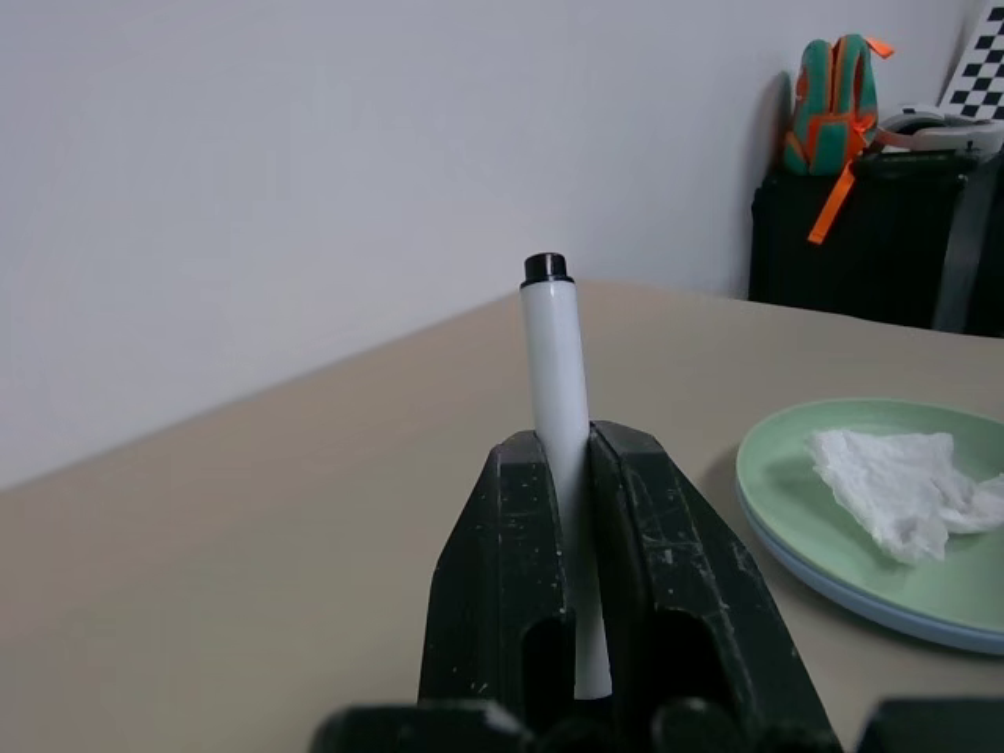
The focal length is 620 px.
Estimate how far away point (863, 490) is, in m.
0.300
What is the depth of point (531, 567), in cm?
6.3
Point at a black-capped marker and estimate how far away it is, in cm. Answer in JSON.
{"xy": [556, 432], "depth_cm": 8.9}
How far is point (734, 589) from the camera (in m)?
0.062
